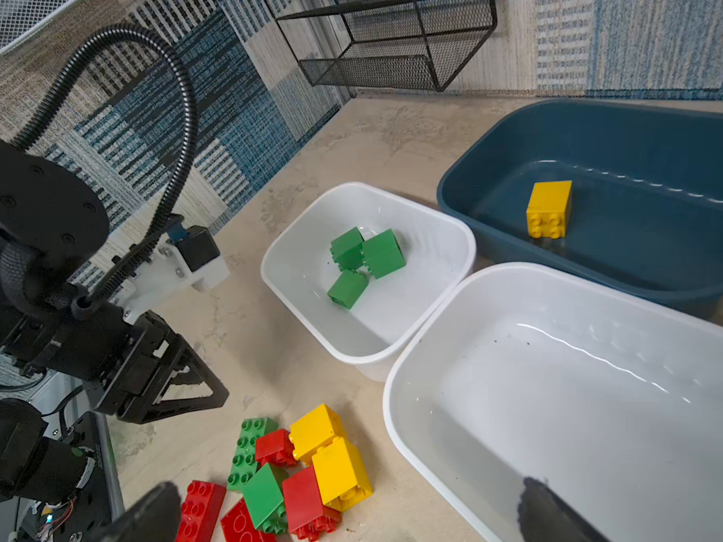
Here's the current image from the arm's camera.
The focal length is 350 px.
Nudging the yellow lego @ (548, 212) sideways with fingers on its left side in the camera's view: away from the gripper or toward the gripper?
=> Away from the gripper
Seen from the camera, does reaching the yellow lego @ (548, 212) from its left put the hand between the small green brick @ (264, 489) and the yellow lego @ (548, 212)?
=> Yes
